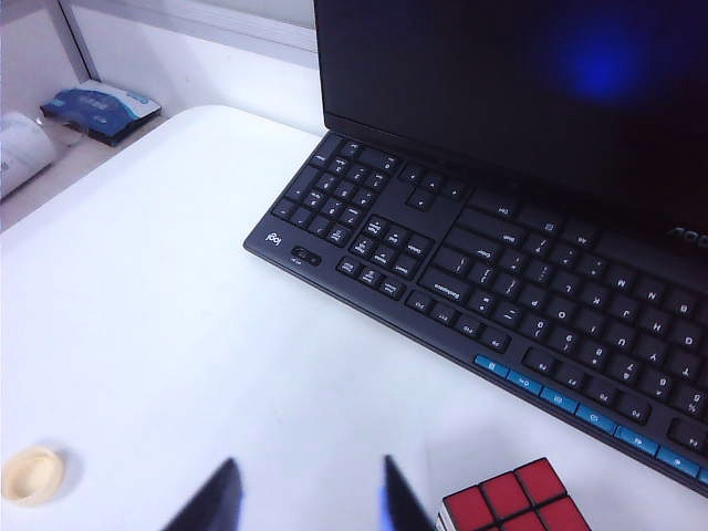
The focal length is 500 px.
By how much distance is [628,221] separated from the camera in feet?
1.140

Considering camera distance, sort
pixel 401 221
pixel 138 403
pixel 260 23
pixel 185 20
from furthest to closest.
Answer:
pixel 185 20 → pixel 260 23 → pixel 401 221 → pixel 138 403

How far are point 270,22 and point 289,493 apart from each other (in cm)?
43.6

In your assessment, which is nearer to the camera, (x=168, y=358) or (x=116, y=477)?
(x=116, y=477)

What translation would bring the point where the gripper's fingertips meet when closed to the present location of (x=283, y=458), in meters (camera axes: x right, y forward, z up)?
(-0.039, 0.220, -0.085)

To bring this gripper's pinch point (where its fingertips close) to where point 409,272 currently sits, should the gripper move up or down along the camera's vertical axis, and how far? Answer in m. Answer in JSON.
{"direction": "up", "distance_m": 0.030}

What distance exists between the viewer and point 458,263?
378 mm

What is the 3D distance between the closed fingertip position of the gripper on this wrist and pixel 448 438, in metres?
0.247

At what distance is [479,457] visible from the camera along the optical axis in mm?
313

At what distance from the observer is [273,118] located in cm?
59.1

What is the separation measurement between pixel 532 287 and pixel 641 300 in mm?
68

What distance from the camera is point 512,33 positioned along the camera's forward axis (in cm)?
29.8

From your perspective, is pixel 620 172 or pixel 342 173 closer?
pixel 620 172

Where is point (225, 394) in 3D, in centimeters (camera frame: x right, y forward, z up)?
(-9.3, 34.7, -9.0)

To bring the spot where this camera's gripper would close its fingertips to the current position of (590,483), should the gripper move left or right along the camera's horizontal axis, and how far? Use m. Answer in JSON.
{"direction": "right", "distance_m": 0.146}

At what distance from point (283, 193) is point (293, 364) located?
6.41 inches

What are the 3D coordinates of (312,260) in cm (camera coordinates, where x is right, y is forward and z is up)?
(-3.9, 40.6, 0.3)

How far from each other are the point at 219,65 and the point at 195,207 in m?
0.201

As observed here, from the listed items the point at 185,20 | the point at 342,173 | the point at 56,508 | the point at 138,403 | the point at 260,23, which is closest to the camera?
the point at 56,508

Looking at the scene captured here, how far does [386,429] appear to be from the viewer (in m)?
0.327

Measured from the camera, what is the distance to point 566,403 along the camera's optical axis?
317 millimetres

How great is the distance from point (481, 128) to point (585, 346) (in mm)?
163

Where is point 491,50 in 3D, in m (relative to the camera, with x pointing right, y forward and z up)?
(0.081, 0.312, 0.132)

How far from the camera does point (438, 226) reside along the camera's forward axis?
398 millimetres

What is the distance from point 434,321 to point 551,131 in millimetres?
149

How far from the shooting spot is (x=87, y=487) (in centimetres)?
30.7

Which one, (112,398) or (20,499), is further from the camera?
(112,398)
